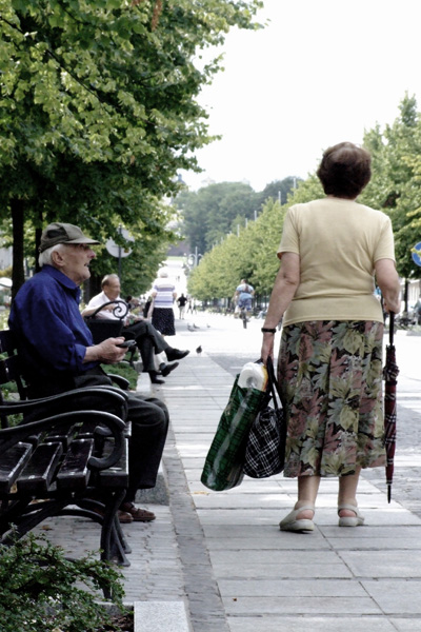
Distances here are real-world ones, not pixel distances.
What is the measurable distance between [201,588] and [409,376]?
75.4 ft

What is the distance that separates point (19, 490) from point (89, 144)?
743 inches

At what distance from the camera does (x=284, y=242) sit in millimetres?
10196

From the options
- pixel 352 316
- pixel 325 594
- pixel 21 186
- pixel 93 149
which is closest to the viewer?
pixel 325 594

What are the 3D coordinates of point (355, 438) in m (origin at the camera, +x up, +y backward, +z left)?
(-0.64, -10.06, -0.76)

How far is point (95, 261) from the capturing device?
5750 cm

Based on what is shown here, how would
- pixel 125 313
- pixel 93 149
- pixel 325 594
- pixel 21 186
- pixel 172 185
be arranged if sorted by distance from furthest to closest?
pixel 172 185 > pixel 21 186 > pixel 93 149 > pixel 125 313 > pixel 325 594

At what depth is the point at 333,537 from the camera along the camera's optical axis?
9727mm

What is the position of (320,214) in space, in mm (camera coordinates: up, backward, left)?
(537, -10141, -582)

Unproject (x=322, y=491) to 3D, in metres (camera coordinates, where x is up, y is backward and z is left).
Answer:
(-1.12, -12.28, -0.72)

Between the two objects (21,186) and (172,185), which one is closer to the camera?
(21,186)

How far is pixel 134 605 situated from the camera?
626 centimetres

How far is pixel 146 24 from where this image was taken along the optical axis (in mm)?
28528

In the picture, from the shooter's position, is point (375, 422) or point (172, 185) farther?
point (172, 185)

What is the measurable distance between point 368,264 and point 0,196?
891 inches

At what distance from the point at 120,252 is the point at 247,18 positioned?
1180 cm

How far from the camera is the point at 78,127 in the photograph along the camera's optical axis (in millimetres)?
21841

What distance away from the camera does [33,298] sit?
912 cm

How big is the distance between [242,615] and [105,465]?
2.62 ft

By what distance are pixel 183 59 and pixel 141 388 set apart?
14276mm

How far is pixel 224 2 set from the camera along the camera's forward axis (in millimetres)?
32378

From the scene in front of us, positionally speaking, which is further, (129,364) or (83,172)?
(83,172)

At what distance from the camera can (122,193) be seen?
35399mm
